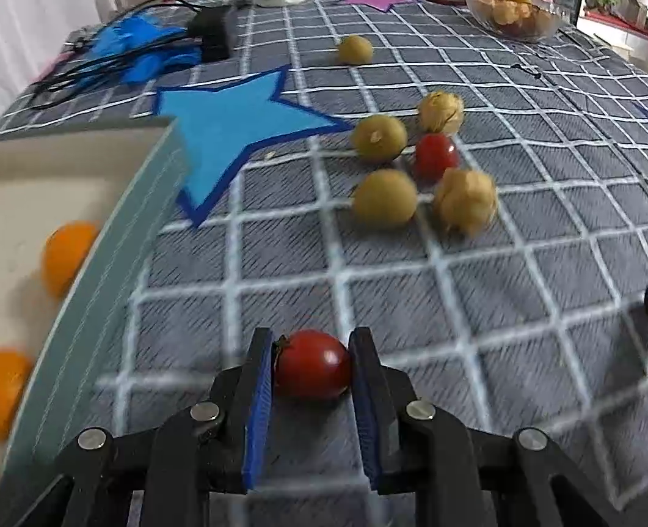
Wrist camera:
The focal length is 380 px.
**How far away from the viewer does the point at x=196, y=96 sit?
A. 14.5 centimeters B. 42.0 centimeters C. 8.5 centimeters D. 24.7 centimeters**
D. 24.7 centimeters

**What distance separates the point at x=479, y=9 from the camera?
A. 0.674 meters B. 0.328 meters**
B. 0.328 meters

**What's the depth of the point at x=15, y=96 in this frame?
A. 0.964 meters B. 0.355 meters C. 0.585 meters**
C. 0.585 meters

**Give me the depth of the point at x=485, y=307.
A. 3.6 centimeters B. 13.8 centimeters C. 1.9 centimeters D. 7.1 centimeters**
B. 13.8 centimeters

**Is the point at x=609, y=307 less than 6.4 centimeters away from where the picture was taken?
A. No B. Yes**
A. No

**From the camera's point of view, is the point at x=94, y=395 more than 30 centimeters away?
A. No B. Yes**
A. No

